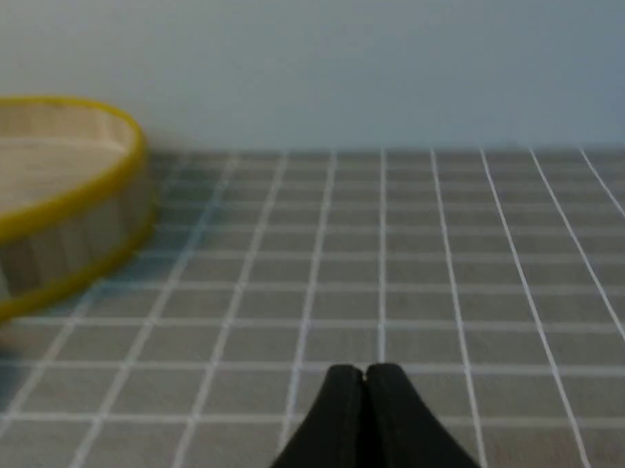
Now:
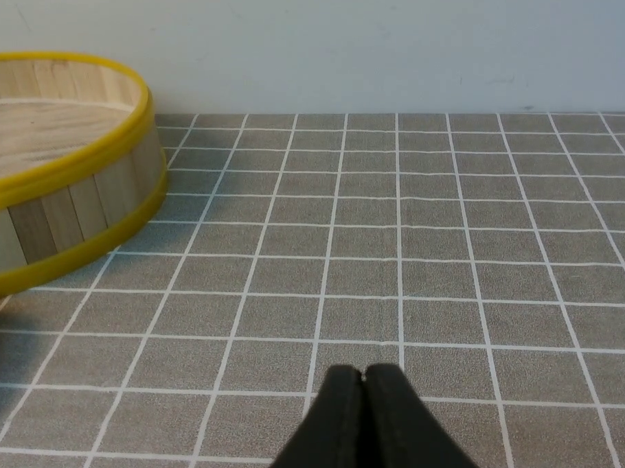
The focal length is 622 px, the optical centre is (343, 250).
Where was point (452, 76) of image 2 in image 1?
[435, 113]
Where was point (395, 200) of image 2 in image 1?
[380, 231]
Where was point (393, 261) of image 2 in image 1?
[376, 289]
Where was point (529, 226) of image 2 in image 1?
[510, 254]
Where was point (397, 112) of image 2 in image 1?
[383, 148]
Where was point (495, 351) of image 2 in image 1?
[473, 373]
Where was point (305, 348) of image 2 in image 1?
[286, 374]
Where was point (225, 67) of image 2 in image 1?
[214, 108]
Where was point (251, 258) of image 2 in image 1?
[234, 288]
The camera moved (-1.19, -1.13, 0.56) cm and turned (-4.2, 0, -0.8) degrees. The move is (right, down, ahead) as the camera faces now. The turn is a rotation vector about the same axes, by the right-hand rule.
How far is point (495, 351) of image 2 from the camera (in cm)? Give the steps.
Match in image 1: (473, 373)
Lens distortion: small
Without the rotation = (473, 373) rotated by (4.2, 0, 0.8) degrees = (470, 328)
Shift in x = 470 − 495 = -25 px
Pixels from centre = 470 − 343 = 127 px
Depth = (focal length × move right − pixels from centre × move ahead) ÷ shift = (622 × (-1.19) − 127 × 0.56) ÷ (-25) = (-740.18 − 71.12) ÷ (-25) = -811.3 ÷ (-25) = 32.5 cm
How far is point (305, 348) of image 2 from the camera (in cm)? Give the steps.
Match in image 1: (286, 374)
Lens distortion: small
Without the rotation = (286, 374) rotated by (4.2, 0, 0.8) degrees = (285, 326)
Shift in y = 326 − 348 = -22 px
Pixels from centre = 326 − 250 = 76 px
Depth = (focal length × move down − pixels from centre × move ahead) ÷ shift = (622 × (-1.13) − 76 × 0.56) ÷ (-22) = (-702.86 − 42.56) ÷ (-22) = -745.42 ÷ (-22) = 33.9 cm
